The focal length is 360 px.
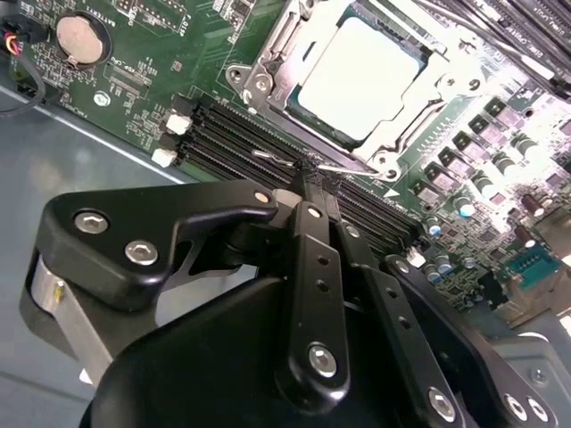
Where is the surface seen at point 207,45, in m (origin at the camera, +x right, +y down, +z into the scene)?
(-0.034, -0.075, 0.158)

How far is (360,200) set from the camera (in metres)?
0.20

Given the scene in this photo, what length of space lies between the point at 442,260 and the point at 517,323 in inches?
2.20

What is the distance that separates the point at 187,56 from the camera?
0.16 meters

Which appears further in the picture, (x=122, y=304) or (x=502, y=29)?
(x=502, y=29)

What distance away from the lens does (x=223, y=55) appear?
6.31 inches

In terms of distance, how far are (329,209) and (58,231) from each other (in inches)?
3.49

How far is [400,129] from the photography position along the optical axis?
0.554 feet

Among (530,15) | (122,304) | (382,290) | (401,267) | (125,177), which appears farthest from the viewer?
(125,177)

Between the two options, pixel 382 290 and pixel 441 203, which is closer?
pixel 382 290

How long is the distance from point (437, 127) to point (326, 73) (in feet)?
0.20

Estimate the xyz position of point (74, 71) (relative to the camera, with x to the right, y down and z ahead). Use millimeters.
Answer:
(-101, -68, 169)

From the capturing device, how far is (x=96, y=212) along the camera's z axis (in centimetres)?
7.6

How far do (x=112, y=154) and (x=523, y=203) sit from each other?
22.0 centimetres

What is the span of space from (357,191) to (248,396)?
0.480 feet

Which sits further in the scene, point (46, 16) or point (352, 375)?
point (46, 16)

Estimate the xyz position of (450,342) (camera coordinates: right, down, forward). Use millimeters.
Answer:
(45, 35, 94)

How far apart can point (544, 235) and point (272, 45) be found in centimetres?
17.7

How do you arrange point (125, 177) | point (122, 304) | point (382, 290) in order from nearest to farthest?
1. point (122, 304)
2. point (382, 290)
3. point (125, 177)

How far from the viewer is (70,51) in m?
0.16

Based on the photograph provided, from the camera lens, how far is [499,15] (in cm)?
14.2

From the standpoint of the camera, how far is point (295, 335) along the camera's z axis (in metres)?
0.07

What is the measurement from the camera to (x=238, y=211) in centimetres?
10.3
